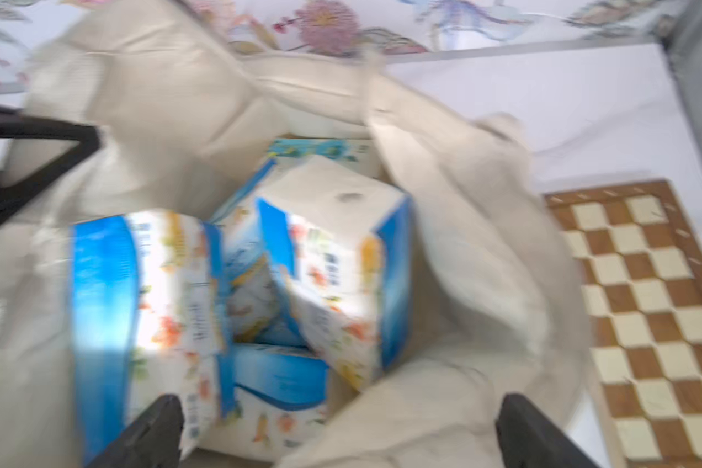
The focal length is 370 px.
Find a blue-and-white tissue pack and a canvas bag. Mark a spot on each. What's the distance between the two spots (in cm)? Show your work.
Blue-and-white tissue pack: at (334, 217), depth ≈ 22.0 cm
Canvas bag: at (191, 109), depth ≈ 29.1 cm
Gap across the image ≈ 13.7 cm
Depth gap = 29.1 - 22.0 = 7.1 cm
Distance = √(gap across the image² + depth gap²) = √(13.7² + 7.1²) = 15.4 cm
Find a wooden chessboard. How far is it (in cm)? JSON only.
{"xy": [695, 426], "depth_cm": 29.5}
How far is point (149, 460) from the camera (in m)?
0.08
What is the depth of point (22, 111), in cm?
22.4
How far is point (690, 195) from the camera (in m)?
0.40
